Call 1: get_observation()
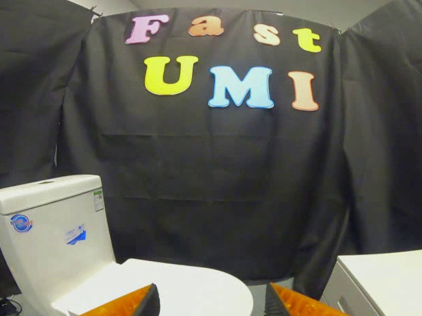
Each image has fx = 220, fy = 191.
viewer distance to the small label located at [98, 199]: 595 mm
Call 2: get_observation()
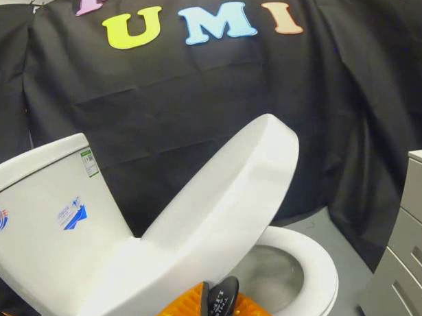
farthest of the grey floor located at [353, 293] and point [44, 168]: the grey floor located at [353, 293]
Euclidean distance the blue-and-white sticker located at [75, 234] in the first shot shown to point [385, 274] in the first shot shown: 673 mm
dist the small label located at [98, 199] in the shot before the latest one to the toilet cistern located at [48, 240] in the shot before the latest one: 227 mm
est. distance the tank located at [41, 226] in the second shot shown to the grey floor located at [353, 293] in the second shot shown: 912 mm
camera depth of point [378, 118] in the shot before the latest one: 855 mm
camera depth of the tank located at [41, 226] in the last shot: 267 mm
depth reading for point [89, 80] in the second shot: 917 mm
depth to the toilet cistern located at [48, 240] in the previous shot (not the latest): 383 mm
